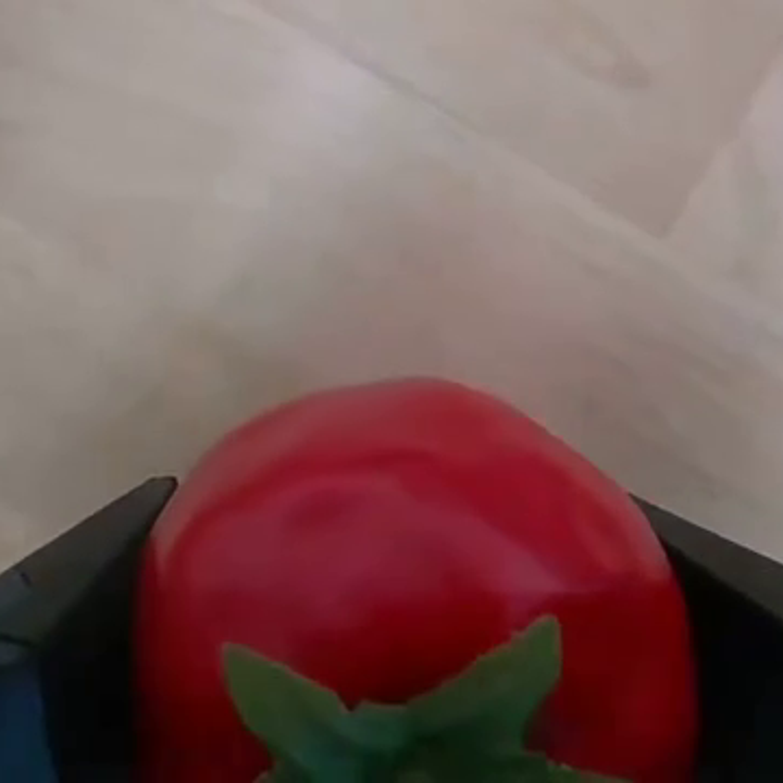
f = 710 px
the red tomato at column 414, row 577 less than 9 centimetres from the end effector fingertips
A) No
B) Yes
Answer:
B
